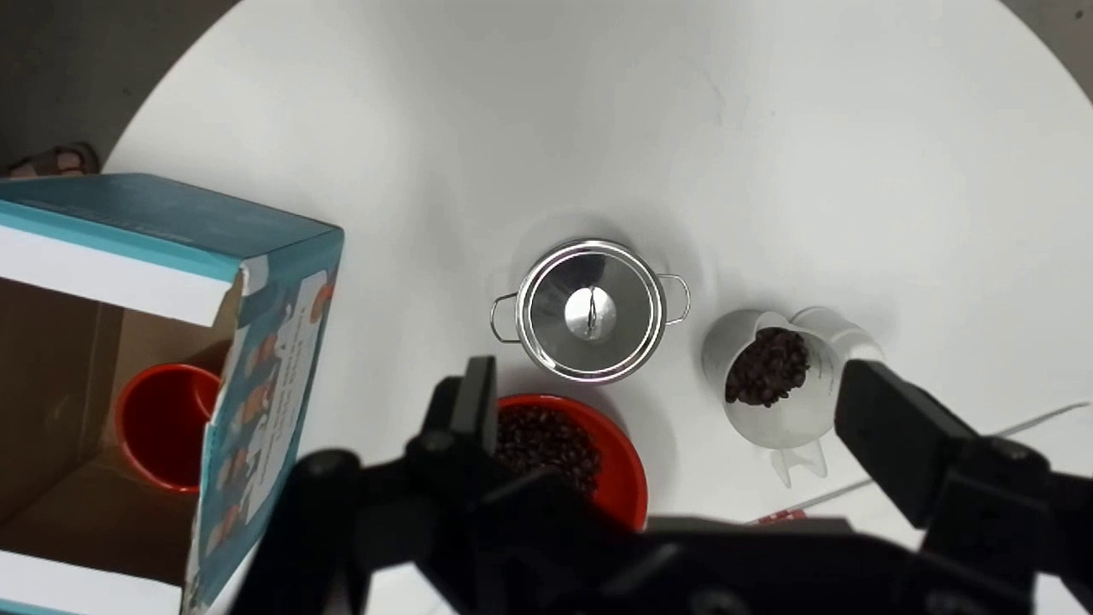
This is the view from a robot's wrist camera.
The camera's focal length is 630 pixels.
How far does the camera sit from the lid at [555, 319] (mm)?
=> 427 mm
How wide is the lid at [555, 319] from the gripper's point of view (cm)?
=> 9.6 cm
